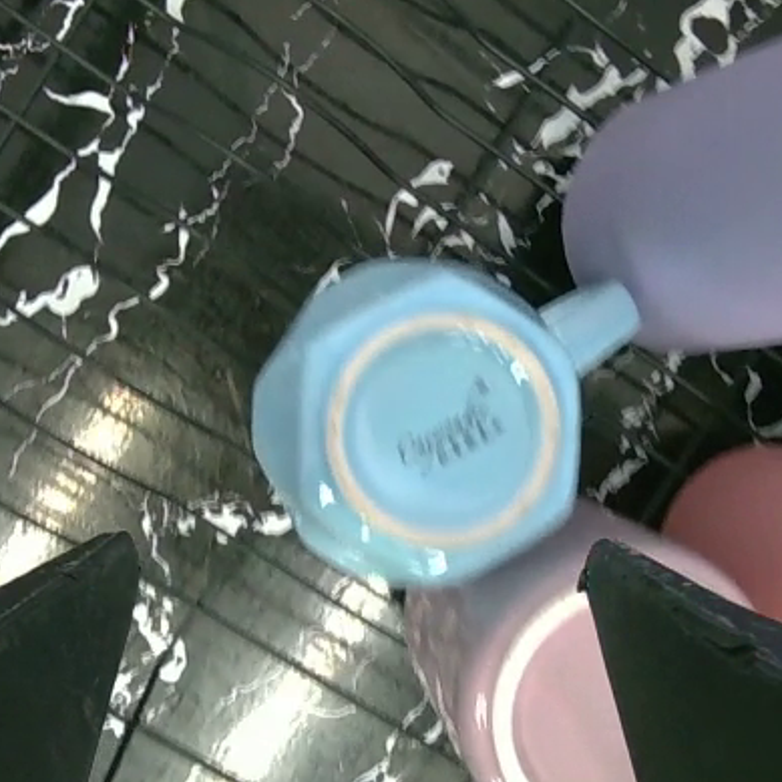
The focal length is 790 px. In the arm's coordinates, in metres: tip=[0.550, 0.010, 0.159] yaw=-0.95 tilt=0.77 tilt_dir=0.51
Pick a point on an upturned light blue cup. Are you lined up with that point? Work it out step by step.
Upturned light blue cup: pixel (423, 431)
Going straight down, the gripper lands at: (358, 533)
Gap right in the picture ≈ 0.013 m
Gap up in the picture ≈ 0.021 m
Picture right, in the arm's axes = (cos(yaw), sin(yaw)) = (cos(-0.95), sin(-0.95)) = (0.582, -0.813)
Picture up, in the arm's axes = (-sin(yaw), cos(yaw)) = (0.813, 0.582)
Move = gap right · picture right + gap up · picture up = 0.013 · (0.582, -0.813) + 0.021 · (0.813, 0.582) = (0.025, 0.002) m
Goal = tip + move = (0.550, 0.010) + (0.025, 0.002) = (0.575, 0.012) m
Length of the move = √(0.025² + 0.002²) = 0.025 m
Lined up (within 0.02 m)? 0.025 ≥ 0.02, so no
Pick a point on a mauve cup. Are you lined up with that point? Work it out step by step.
Mauve cup: pixel (553, 712)
Going straight down, the gripper lands at: (358, 533)
Gap right in the picture ≈ 0.048 m
Gap up in the picture ≈ -0.048 m
Picture right, in the arm's axes = (cos(yaw), sin(yaw)) = (cos(-0.95), sin(-0.95)) = (0.582, -0.813)
Picture up, in the arm's axes = (-sin(yaw), cos(yaw)) = (0.813, 0.582)
Move = gap right · picture right + gap up · picture up = 0.048 · (0.582, -0.813) + (-0.048) · (0.813, 0.582) = (-0.011, -0.067) m
Goal = tip + move = (0.550, 0.010) + (-0.011, -0.067) = (0.539, -0.057) m
Length of the move = √((-0.011)² + (-0.067)²) = 0.068 m
Lined up (within 0.02 m)? 0.068 ≥ 0.02, so no
